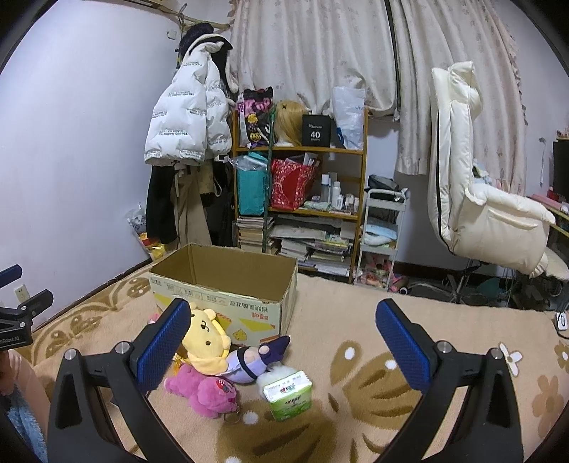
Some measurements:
dist the green tissue pack at <287, 395> to the yellow bear plush at <206, 338>? -> 0.130 m
Camera-to-wooden shelf at <332, 214> range? -> 1.082 m
Looking at this photo, would you say the yellow bear plush at <206, 338> is nearer to the camera than the green tissue pack at <287, 395>? -> no
How much farther than the pink plush at <206, 389> is the purple-and-white plush at <255, 359> from the camera? -> 0.042 m
camera to the open cardboard box at <227, 281> distance pls -> 0.467 m
Guess how far the surface at <114, 320> is from the lens. -> 0.343 m
what is distance of the surface at <266, 47> to the camera -> 1.003 m
does the camera sit more than 2 m from the surface at <311, 140> -> no
